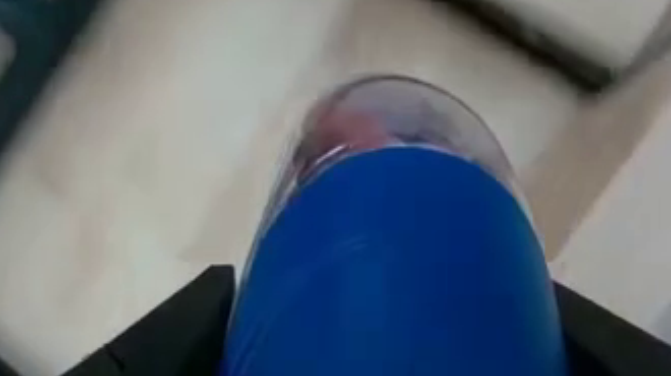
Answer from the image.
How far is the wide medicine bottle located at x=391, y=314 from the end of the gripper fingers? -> My estimate: 3.9 cm.
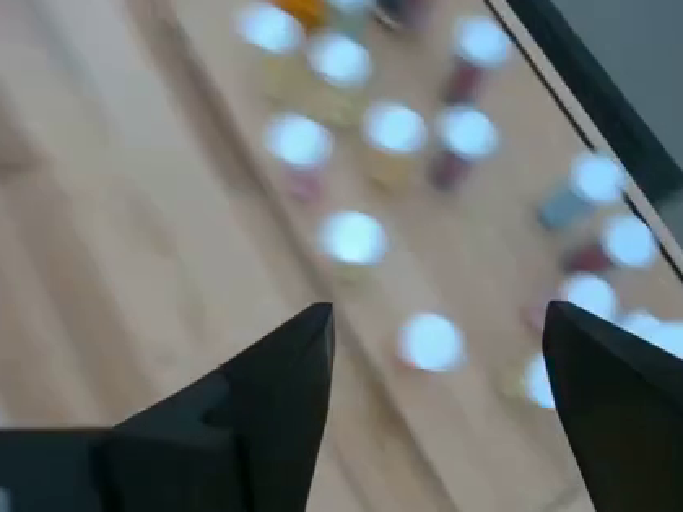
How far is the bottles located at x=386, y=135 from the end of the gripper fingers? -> My estimate: 16.9 cm.
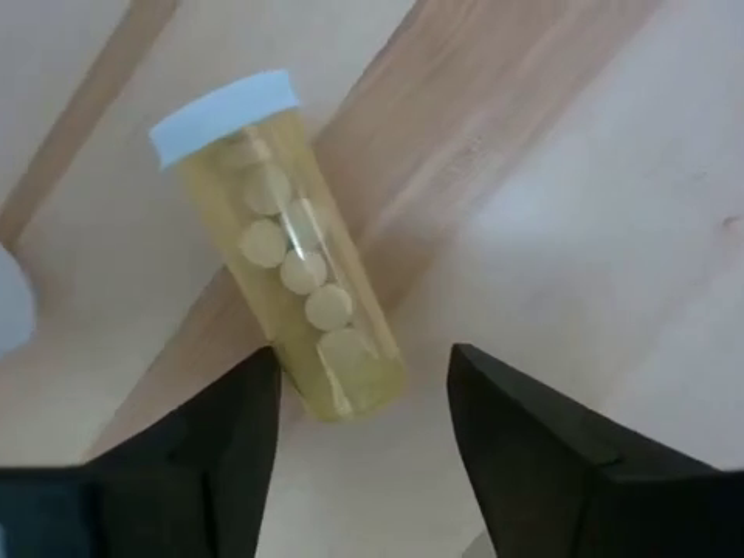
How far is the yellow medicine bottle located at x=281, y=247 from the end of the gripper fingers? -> My estimate: 3.7 cm.
